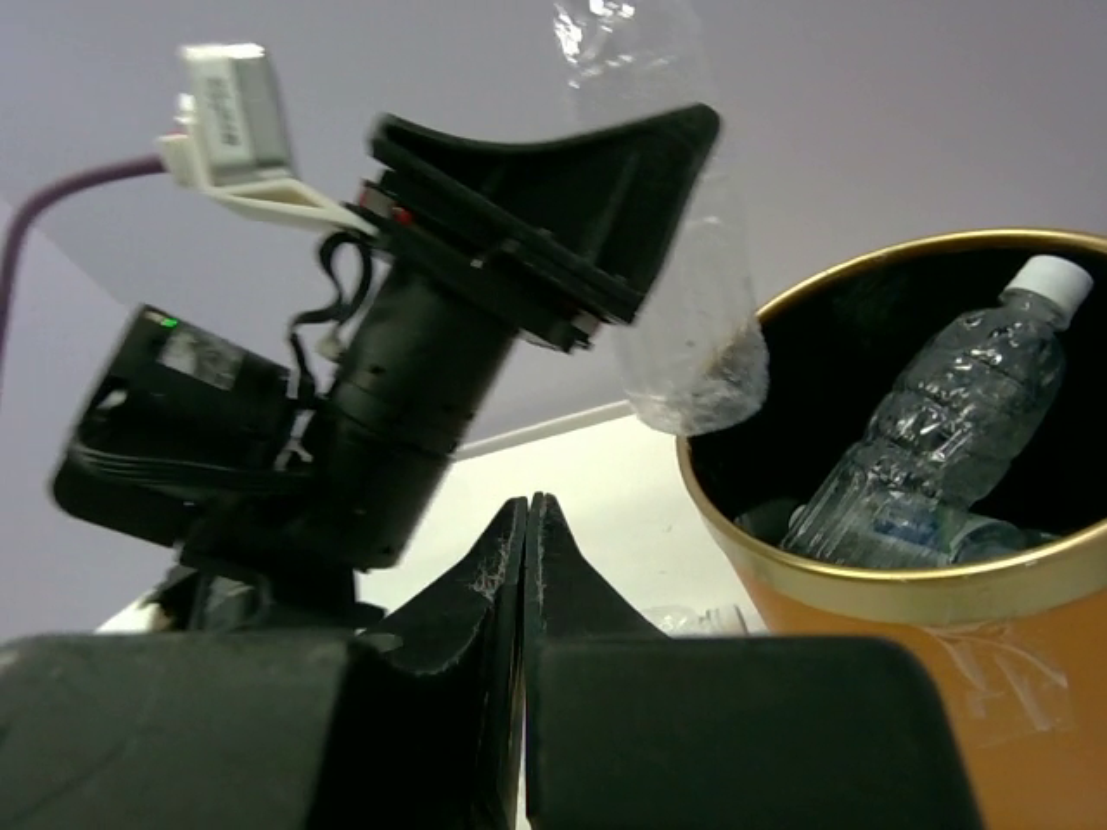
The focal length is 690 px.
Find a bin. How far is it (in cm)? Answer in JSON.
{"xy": [1009, 632], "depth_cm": 24.0}
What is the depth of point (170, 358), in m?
0.199
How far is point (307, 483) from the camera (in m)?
0.223
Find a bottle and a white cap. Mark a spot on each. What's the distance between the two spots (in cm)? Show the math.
Bottle: pixel (966, 405), depth: about 30.1 cm
White cap: pixel (1055, 277), depth: about 31.2 cm
Gap in the image plane: about 7.7 cm
Depth gap = 31.2 - 30.1 = 1.1 cm
Total distance = sqrt(gap in the image plane^2 + depth gap^2) = sqrt(7.7^2 + 1.1^2) = 7.8 cm
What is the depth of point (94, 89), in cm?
72.0
